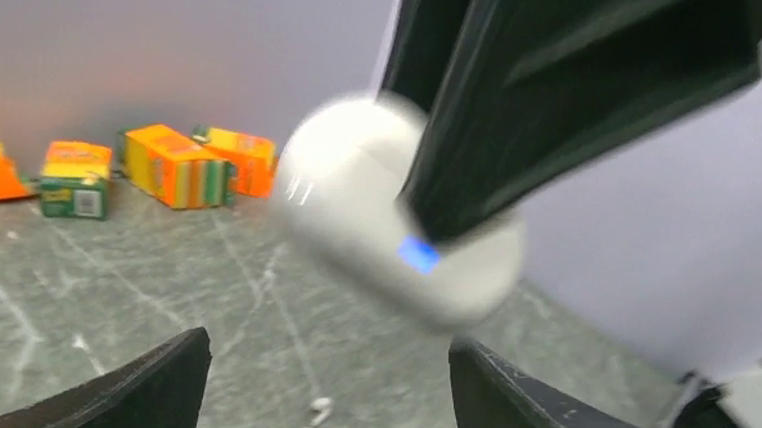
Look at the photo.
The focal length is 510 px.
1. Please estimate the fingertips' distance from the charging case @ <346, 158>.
approximately 0.065 m
